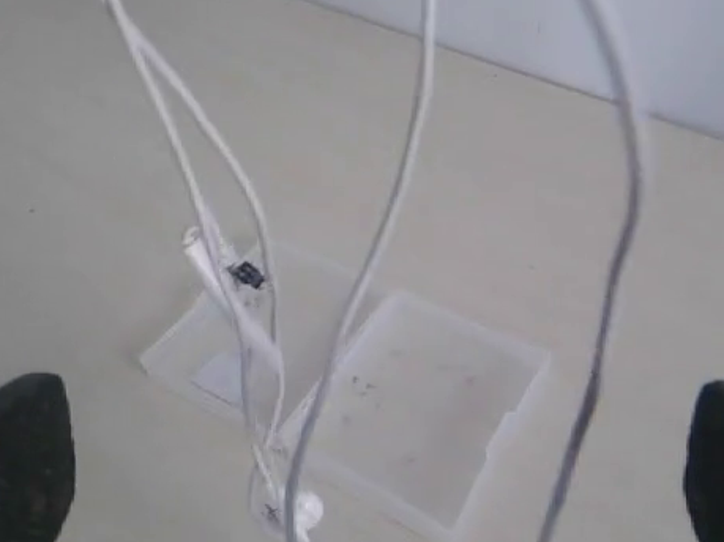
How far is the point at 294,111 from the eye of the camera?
1.929ft

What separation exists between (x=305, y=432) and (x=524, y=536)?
114 mm

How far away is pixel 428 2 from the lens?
60.8 centimetres

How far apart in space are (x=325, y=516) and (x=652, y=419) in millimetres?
165

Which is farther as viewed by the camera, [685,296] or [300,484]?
[685,296]

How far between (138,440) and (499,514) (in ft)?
0.59

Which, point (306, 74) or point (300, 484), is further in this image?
point (306, 74)

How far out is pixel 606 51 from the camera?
543 mm

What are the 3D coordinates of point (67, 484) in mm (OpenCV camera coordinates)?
(-44, 32, 122)

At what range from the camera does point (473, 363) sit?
41.6 cm

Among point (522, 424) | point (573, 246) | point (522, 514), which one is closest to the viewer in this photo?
point (522, 514)

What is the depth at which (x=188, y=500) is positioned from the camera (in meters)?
0.38

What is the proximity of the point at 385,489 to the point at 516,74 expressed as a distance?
14.14 inches

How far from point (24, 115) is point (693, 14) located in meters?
0.49

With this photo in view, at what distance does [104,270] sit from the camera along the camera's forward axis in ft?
1.59

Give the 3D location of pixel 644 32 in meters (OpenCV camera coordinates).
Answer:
(0.191, -0.162, 0.514)

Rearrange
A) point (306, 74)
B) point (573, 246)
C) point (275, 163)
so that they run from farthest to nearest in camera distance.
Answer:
point (306, 74) → point (275, 163) → point (573, 246)

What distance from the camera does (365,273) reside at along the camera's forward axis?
457 mm

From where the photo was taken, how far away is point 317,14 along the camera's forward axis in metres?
0.69

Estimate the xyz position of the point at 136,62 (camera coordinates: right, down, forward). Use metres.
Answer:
(-0.189, -0.175, 0.648)

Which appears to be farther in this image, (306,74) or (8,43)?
(8,43)

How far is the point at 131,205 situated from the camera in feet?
1.72

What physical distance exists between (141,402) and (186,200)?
158mm
